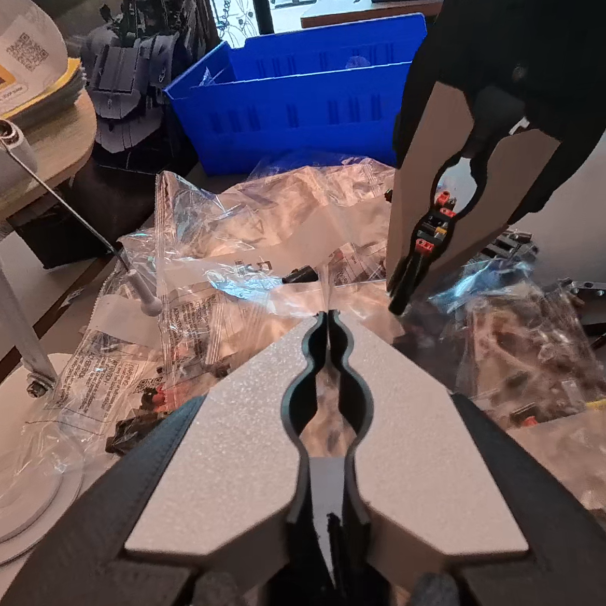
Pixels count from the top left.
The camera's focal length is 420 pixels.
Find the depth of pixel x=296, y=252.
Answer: 342 mm
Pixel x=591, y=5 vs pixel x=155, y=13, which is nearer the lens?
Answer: Pixel x=591, y=5
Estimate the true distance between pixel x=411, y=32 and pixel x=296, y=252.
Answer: 429 mm
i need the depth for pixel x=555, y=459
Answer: 200 mm
